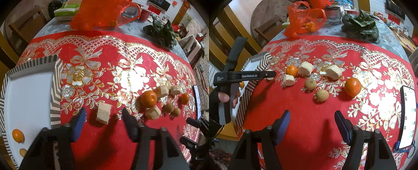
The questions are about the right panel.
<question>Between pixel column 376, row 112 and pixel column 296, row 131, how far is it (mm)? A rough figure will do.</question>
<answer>171</answer>
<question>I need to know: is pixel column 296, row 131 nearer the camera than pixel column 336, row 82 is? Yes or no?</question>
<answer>yes</answer>
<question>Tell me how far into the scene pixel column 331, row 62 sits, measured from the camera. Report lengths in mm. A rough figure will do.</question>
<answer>199</answer>
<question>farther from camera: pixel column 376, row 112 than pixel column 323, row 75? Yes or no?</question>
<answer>no</answer>
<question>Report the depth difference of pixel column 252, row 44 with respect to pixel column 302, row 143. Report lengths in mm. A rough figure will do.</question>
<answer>469</answer>
